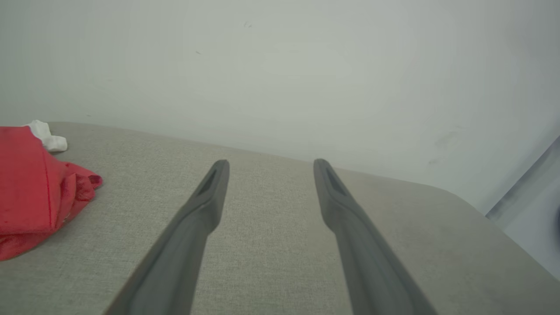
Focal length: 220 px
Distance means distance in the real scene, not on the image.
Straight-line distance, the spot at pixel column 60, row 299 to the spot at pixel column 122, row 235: 0.072 m.
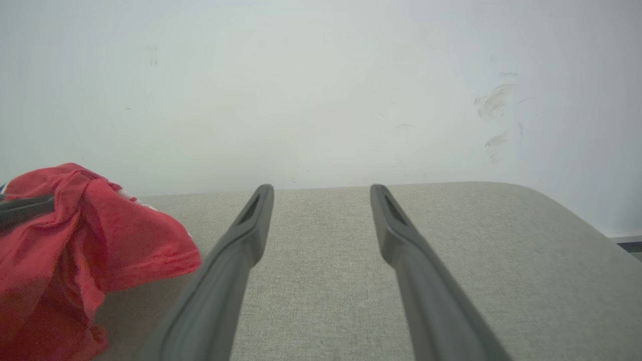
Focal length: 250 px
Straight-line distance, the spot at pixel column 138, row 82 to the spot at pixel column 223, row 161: 0.253 m.
